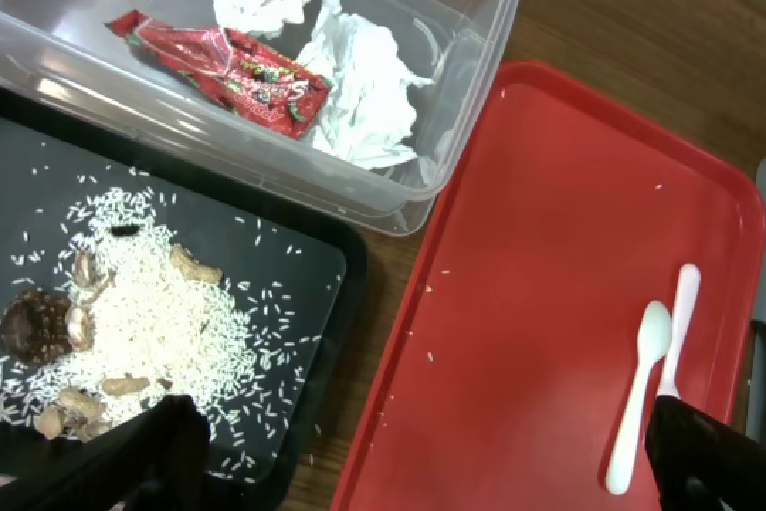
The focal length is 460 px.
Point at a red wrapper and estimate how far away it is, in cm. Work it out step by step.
Location: (248, 77)
Endpoints: (201, 90), (235, 30)
Span in the image = sqrt((235 - 201)^2 + (90 - 30)^2) = 69 px
True span ≈ 4.7 cm
Depth = focal length * true span / span in the image = 460 * 4.7 / 69 = 31.3 cm
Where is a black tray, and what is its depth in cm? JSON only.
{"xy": [19, 122], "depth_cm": 27.9}
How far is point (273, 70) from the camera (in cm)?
30.3
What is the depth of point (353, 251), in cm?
31.0
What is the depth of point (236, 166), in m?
0.307
